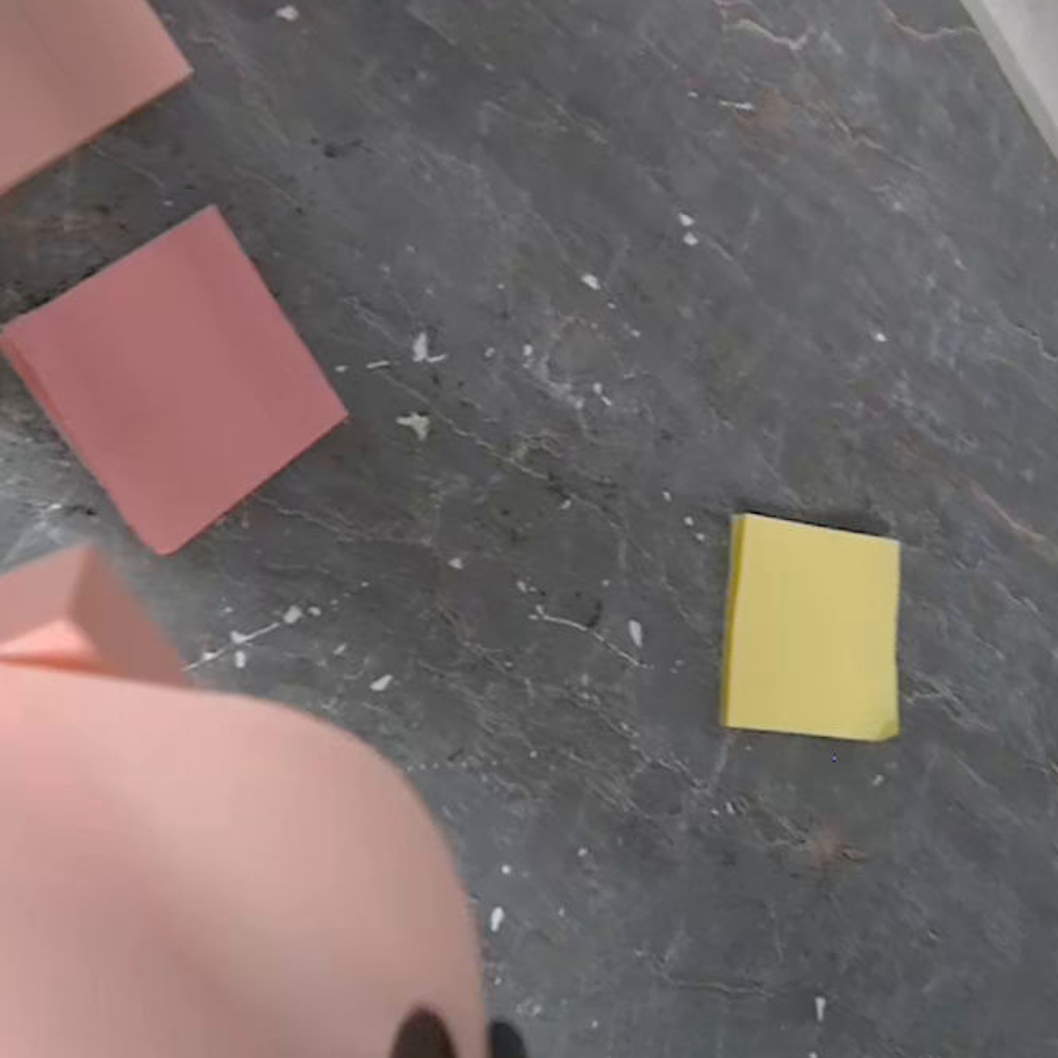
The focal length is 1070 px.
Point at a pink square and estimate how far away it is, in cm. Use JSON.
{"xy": [169, 366], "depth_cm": 32.1}
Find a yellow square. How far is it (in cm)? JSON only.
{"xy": [805, 579], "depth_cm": 42.3}
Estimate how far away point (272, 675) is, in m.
0.331
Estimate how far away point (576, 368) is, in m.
0.392
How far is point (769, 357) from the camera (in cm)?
43.6
